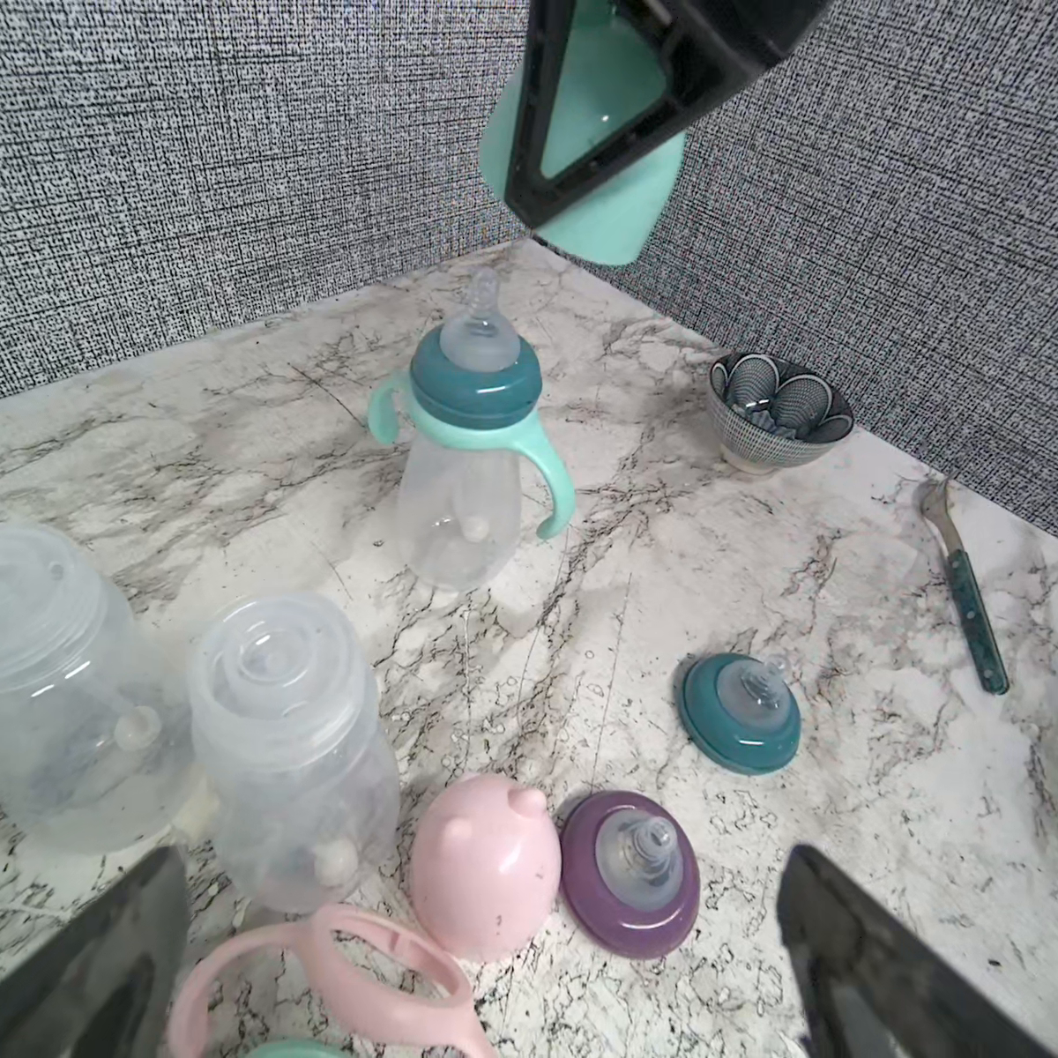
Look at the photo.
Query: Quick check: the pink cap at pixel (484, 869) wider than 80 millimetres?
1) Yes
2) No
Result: 2
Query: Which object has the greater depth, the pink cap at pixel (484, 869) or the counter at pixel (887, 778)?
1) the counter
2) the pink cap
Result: 1
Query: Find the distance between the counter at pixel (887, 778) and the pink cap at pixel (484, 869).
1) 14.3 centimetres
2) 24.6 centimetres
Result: 2
